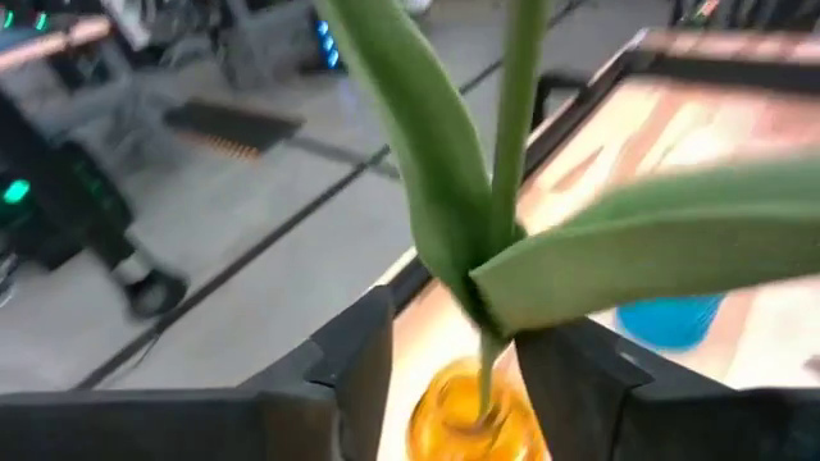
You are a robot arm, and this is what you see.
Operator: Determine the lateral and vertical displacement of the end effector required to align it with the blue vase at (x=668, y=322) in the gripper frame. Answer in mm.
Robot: right 161, then down 95
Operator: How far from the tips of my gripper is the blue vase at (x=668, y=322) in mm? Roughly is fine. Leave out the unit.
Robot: 238
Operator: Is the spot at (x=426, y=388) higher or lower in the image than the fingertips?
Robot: lower
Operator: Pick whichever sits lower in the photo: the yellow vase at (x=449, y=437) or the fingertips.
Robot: the yellow vase at (x=449, y=437)
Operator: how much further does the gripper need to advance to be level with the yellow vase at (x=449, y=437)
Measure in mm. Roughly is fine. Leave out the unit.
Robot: 37
